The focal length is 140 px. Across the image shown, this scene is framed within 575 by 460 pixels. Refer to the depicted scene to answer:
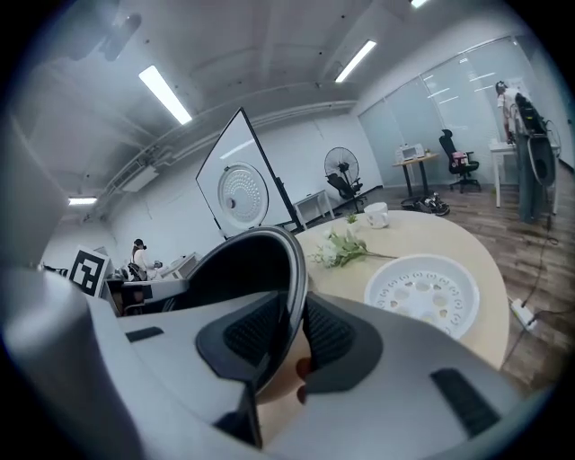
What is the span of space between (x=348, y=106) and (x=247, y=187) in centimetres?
459.0

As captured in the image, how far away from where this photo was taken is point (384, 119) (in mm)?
2517

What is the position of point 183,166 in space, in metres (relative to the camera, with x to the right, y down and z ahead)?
(-2.651, -1.462, 2.603)

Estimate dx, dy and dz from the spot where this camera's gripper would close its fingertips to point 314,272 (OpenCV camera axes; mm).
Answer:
(84, 108, 350)

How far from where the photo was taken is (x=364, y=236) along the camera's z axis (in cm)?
52.2

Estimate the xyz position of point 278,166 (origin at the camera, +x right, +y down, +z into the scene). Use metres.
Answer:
(-0.363, -1.475, 3.145)

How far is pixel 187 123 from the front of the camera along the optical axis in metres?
1.984

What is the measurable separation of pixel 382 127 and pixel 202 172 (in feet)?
13.771

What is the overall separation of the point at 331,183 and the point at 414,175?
7.256 ft

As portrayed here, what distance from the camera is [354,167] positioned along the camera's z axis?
7.897 feet

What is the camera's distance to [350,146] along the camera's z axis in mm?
3444

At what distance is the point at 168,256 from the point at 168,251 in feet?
0.501

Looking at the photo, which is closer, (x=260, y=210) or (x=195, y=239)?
(x=260, y=210)

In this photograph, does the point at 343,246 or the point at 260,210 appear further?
the point at 260,210

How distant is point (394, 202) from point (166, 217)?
17.372ft

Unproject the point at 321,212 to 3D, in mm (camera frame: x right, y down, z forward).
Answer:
(750, -379, 3525)

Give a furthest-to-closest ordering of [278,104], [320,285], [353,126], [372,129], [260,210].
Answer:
[353,126]
[372,129]
[278,104]
[260,210]
[320,285]

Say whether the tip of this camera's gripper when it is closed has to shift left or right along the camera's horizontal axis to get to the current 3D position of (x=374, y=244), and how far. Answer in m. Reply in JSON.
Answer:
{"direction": "right", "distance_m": 0.298}

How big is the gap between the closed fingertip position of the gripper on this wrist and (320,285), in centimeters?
32.2

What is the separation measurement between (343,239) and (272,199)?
2.153 feet

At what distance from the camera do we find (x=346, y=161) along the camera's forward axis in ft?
7.816

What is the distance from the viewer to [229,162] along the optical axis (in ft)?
3.306

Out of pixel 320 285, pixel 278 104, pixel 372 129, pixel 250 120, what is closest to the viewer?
pixel 320 285

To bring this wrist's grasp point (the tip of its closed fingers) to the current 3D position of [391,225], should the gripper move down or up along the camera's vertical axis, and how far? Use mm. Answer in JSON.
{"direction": "up", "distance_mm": 60}

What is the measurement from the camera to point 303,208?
3.408m

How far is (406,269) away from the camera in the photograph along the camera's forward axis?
0.848ft

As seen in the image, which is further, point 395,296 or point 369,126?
point 369,126
